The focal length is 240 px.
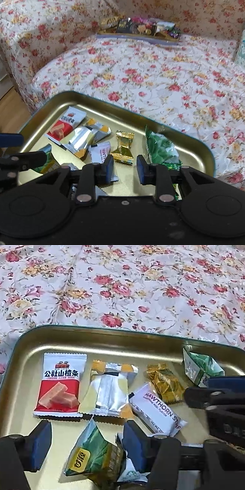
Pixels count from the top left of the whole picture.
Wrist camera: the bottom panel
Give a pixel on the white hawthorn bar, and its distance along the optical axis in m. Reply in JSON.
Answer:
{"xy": [156, 412], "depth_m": 0.242}

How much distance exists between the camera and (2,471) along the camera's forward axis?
0.217 ft

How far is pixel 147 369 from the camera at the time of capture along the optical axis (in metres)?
0.28

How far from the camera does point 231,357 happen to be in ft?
1.01

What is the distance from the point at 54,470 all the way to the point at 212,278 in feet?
1.38

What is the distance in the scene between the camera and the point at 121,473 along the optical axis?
188 mm

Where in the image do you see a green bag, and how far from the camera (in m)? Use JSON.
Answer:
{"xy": [200, 366], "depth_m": 0.270}

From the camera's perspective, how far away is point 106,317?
11.92 inches

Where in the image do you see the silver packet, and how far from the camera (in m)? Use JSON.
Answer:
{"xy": [108, 392], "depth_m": 0.241}

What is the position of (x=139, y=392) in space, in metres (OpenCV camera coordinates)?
(0.019, 0.027, 0.260)

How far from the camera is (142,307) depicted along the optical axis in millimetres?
330

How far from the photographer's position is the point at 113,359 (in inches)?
11.20

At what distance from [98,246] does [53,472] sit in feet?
1.31

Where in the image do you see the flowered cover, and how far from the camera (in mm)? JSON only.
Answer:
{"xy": [118, 289], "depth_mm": 345}

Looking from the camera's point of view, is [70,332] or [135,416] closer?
[135,416]

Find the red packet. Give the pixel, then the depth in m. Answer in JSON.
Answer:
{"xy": [61, 384], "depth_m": 0.242}

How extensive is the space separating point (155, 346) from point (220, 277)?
257 millimetres

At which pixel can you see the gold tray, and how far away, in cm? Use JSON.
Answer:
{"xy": [21, 353], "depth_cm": 25.5}

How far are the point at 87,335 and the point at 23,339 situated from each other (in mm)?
74

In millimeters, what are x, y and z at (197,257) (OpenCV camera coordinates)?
(168, -236, 464)

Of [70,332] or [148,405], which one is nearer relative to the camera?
[148,405]

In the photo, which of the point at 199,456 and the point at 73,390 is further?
the point at 73,390

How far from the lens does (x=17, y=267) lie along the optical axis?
0.34m
